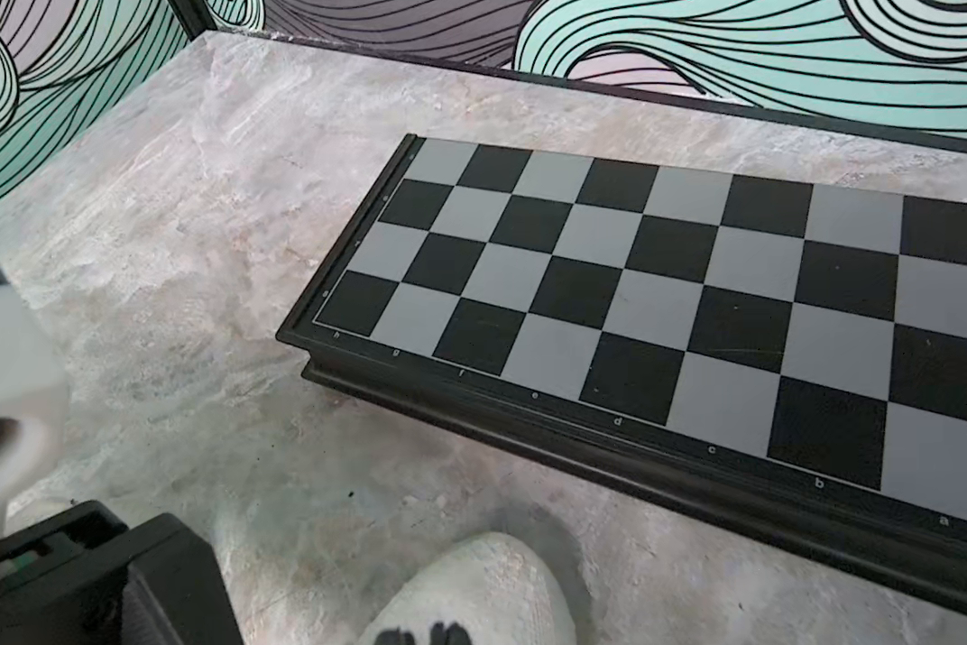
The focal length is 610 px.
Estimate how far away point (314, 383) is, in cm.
35.9
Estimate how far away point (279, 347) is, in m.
0.386
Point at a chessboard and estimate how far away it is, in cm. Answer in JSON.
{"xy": [785, 355], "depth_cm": 24.7}
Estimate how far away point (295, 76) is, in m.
0.594
